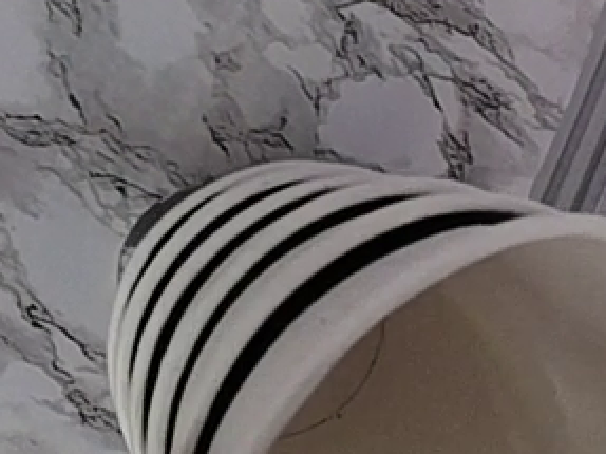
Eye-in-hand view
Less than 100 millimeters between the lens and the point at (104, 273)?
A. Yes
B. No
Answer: B.
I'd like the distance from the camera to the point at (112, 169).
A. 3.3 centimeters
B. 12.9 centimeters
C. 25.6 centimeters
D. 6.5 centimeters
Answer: C.
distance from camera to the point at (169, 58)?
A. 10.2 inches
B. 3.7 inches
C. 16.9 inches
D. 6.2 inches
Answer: A.
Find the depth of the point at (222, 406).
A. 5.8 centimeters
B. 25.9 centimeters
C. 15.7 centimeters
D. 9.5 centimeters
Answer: D.
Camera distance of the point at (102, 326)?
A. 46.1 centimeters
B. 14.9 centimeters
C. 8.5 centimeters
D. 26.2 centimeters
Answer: D.
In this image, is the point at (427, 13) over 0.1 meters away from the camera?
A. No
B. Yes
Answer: B.
